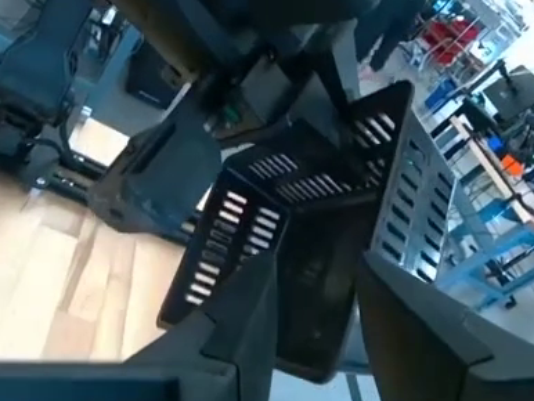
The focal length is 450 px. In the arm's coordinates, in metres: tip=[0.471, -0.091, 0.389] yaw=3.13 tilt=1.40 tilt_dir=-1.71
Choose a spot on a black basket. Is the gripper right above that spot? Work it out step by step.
Black basket: at (293, 202)
Spot straight below the gripper: below the picture
Offset right in the picture: about 0.047 m
Offset up in the picture: about 0.152 m
Picture right, in the arm's axes = (cos(yaw), sin(yaw)) = (cos(3.13), sin(3.13)) = (-1.000, 0.012)
Picture up, in the arm's axes = (-sin(yaw), cos(yaw)) = (-0.012, -1.000)
Move = offset right * picture right + offset up * picture up = 0.047 * (-1.000, 0.012) + 0.152 * (-0.012, -1.000) = (-0.049, -0.151) m
New position = tip + move = (0.471, -0.091) + (-0.049, -0.151) = (0.422, -0.242) m
Length of the move = sqrt((-0.049)^2 + (-0.151)^2) = 0.159 m
Lined up (within 0.02 m)? 0.159 >= 0.02, so no
